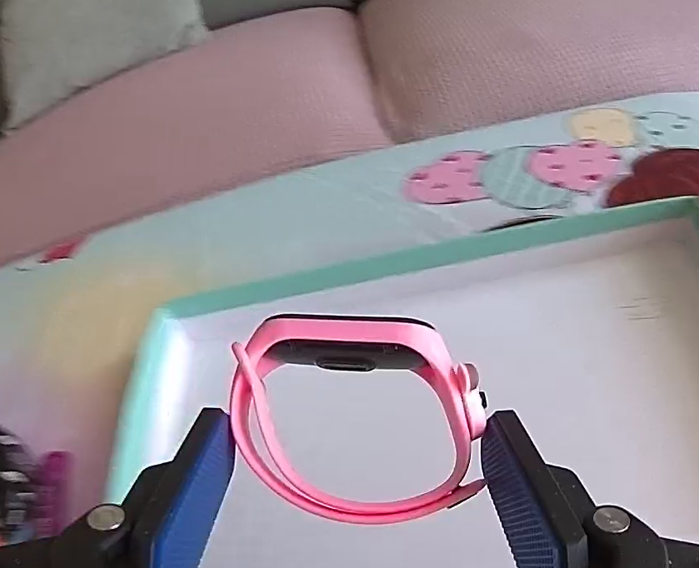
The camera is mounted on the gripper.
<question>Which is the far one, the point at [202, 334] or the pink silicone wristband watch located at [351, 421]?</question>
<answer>the point at [202, 334]</answer>
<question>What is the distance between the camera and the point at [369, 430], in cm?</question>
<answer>21.8 cm</answer>
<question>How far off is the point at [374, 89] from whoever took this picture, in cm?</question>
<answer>53.4 cm</answer>
